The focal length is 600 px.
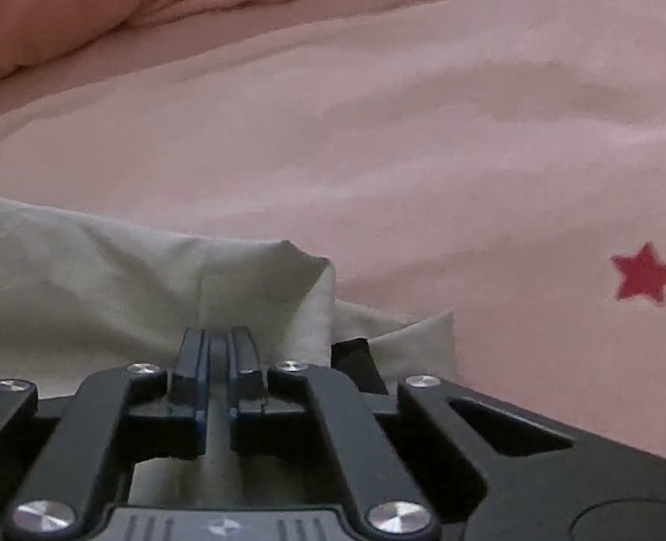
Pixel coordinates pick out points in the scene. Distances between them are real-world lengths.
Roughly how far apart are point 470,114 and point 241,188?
0.346 ft

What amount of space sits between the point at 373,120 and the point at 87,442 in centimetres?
22.0

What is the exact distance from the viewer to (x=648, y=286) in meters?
0.179

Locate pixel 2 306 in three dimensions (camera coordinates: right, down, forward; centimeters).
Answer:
(-9.7, 1.3, 15.8)

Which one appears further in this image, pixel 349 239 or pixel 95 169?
pixel 95 169

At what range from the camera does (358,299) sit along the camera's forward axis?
20.3cm

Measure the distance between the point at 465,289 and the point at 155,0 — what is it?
1.494 feet

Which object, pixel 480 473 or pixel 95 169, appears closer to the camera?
pixel 480 473

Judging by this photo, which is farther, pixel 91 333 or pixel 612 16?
pixel 612 16

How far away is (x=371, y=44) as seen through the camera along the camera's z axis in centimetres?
30.6

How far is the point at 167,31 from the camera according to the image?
48.1 centimetres

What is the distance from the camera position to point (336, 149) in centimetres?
25.8

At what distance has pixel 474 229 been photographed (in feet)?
0.697

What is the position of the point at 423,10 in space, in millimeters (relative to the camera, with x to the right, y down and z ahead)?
(56, -147, 322)

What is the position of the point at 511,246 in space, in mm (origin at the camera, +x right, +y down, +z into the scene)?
(63, -7, 203)

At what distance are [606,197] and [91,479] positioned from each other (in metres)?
0.198

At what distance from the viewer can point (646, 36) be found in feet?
0.906

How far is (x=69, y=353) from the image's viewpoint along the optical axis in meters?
0.155

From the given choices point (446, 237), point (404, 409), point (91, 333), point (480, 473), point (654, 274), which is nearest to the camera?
point (480, 473)

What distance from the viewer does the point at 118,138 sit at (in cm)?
30.4

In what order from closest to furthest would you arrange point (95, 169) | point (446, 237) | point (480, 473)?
point (480, 473), point (446, 237), point (95, 169)

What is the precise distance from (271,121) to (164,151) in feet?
0.185
